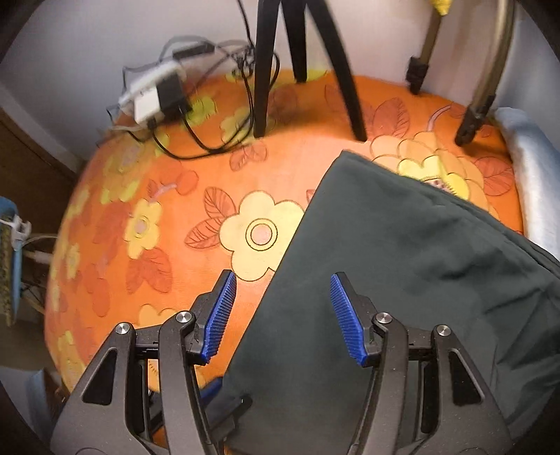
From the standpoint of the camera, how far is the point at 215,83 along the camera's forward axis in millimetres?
304

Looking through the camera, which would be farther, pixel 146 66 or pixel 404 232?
pixel 146 66

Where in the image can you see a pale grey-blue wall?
(104, 31)

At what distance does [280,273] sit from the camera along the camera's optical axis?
16.1 cm

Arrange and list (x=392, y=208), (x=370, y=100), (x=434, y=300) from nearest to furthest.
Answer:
(x=434, y=300) < (x=392, y=208) < (x=370, y=100)

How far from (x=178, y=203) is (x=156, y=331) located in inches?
6.92

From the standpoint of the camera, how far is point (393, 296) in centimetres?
13.8

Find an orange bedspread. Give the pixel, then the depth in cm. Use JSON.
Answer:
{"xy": [196, 224], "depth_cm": 20.6}

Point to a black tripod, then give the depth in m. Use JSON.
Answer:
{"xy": [265, 63], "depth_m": 0.141}

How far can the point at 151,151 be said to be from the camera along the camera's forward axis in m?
0.274

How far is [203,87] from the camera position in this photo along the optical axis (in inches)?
12.16

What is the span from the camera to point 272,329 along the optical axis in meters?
0.148

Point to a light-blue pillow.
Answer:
[532,174]

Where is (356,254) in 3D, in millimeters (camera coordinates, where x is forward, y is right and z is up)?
(156, 58, -24)

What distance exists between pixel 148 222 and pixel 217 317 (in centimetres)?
19.5

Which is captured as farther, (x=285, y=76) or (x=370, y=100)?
(x=285, y=76)

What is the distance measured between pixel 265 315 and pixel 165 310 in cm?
10.6

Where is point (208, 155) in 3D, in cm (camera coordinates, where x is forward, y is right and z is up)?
(23.7, -8.3, 7.8)

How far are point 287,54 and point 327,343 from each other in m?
0.331

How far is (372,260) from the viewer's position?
0.152 meters

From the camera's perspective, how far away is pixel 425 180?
17.2 cm
